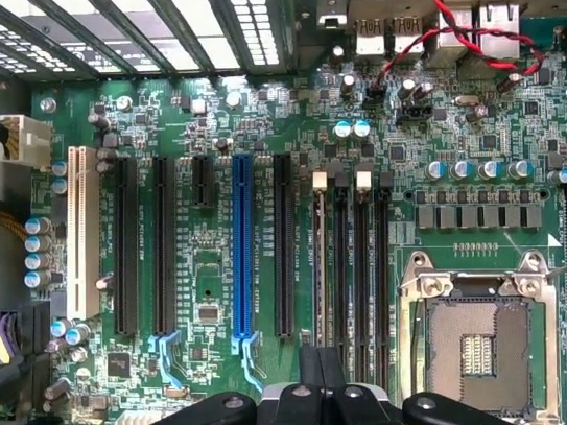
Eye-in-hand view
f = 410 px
distance camera the spot at (64,314)
0.214m

Next, the distance between the spot at (67,331) and the spot at (504,49).
0.247m

What distance is the spot at (62,375) from the camera at?
0.217m

Estimate the real-world distance between the spot at (255,392) and the spot at (62,375).
0.103m

